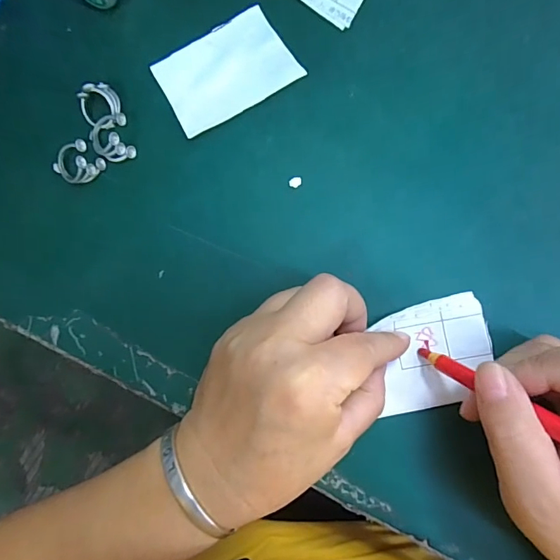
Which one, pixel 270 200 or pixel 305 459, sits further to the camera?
pixel 270 200

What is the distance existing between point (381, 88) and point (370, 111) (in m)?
0.015

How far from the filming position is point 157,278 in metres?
0.238

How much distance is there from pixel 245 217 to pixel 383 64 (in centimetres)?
11.7

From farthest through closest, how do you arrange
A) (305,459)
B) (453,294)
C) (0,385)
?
(0,385) → (453,294) → (305,459)

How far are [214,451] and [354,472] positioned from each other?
85 mm

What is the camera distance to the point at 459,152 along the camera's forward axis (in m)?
0.239

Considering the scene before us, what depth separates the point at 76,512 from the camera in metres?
0.194

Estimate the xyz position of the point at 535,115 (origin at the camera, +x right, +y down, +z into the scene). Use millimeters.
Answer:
(143, -92, 242)

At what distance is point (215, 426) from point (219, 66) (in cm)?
19.2

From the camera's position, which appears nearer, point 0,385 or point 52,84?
point 52,84

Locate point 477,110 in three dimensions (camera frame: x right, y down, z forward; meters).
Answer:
(0.110, -0.094, 0.241)

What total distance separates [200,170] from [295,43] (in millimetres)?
90

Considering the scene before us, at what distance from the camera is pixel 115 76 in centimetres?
24.6

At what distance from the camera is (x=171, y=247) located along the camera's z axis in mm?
239

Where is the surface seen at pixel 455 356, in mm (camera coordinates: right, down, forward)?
(94, 41, 230)

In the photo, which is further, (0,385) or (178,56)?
(0,385)

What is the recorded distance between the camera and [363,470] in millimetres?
228

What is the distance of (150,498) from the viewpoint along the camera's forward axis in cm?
18.7

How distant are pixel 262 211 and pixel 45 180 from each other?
121mm

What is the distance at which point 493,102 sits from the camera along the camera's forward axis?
24.1cm

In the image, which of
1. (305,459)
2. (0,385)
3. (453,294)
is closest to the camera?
(305,459)

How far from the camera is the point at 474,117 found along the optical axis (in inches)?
9.48
